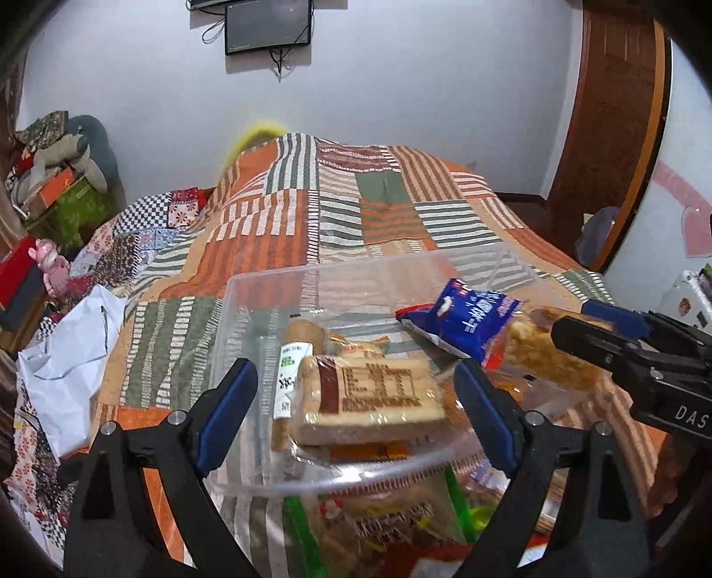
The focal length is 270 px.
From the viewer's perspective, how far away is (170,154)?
1076mm

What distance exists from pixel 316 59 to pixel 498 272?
134.2 centimetres

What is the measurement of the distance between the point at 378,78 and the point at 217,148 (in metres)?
0.904

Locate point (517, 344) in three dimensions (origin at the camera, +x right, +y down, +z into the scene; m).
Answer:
(0.102, 0.037, 0.151)

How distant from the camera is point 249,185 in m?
0.495

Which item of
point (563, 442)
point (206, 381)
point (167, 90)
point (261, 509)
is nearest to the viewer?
point (563, 442)

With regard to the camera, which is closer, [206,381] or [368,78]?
[206,381]

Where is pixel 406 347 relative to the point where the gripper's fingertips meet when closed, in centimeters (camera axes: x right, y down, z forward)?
(4.4, 1.9, 10.6)

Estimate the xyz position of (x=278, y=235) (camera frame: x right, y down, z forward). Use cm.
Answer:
(-12.2, -8.0, 40.7)

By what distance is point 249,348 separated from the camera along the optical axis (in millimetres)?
226

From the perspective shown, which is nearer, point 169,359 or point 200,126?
point 169,359

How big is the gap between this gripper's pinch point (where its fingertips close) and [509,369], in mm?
103

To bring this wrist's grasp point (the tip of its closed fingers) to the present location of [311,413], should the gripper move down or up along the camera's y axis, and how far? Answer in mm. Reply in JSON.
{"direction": "down", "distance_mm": 21}

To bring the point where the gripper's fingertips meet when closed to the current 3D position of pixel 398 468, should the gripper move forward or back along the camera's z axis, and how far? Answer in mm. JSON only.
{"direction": "back", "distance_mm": 29}

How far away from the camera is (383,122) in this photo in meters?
1.289

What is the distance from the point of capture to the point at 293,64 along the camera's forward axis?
0.955m

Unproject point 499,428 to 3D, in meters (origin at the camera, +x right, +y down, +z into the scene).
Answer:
(0.043, 0.043, 0.066)

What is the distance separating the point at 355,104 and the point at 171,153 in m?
1.005

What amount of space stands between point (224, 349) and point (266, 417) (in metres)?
0.070

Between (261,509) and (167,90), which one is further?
(167,90)

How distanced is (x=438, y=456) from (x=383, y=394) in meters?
0.041

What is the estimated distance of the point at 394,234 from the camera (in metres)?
0.462

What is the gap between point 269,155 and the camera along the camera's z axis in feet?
1.889

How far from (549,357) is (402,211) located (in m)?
0.424

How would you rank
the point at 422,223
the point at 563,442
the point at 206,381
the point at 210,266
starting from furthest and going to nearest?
the point at 422,223
the point at 210,266
the point at 206,381
the point at 563,442

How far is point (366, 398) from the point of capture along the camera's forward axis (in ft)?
0.398

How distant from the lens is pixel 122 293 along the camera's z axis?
0.475 metres
